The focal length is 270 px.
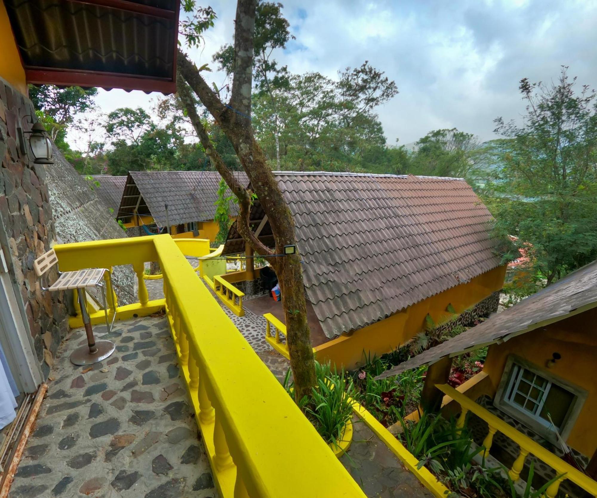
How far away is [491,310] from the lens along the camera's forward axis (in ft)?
29.0

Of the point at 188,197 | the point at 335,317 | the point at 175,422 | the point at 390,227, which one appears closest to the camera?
the point at 175,422

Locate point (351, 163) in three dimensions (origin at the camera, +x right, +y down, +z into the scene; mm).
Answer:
(4562, -7321, 23359)

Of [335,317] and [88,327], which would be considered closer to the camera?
[88,327]

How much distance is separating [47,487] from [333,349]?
3.50 m

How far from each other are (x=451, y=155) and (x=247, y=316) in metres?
23.8

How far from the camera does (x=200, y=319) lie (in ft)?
5.15

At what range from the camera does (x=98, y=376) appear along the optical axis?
2.43 metres

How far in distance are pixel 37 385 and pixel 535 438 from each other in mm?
5306

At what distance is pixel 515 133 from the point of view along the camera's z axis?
334 inches

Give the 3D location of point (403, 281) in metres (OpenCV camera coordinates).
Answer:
(2.01, 0.61, 5.22)

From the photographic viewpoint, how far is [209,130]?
4387 mm

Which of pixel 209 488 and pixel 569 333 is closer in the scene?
pixel 209 488

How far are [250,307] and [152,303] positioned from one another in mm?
3767

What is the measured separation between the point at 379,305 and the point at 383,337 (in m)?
1.02

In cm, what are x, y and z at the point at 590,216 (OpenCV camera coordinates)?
(772, -87, 722)

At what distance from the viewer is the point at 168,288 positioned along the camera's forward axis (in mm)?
2502

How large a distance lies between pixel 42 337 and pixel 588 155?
1167 cm

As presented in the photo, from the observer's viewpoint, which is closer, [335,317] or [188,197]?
[335,317]

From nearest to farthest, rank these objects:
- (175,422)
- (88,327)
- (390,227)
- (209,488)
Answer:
(209,488) → (175,422) → (88,327) → (390,227)

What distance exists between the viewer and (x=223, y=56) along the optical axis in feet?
28.3

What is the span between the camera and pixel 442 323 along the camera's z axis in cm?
642

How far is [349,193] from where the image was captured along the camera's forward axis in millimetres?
6184
